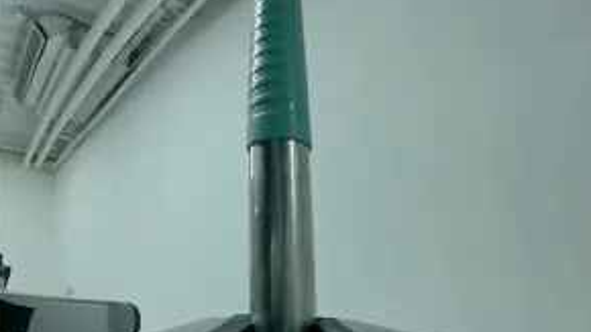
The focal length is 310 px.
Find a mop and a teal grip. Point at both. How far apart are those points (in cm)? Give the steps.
Mop: at (282, 251), depth ≈ 9.6 cm
Teal grip: at (278, 68), depth ≈ 10.8 cm
Gap in the image plane ≈ 6.3 cm
Depth gap = 10.8 − 9.6 = 1.2 cm
Straight-line distance = √(gap in the image plane² + depth gap²) = √(6.3² + 1.2²) = 6.4 cm
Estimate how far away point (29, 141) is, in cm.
317.8
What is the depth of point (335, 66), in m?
1.034
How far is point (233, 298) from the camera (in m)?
1.174
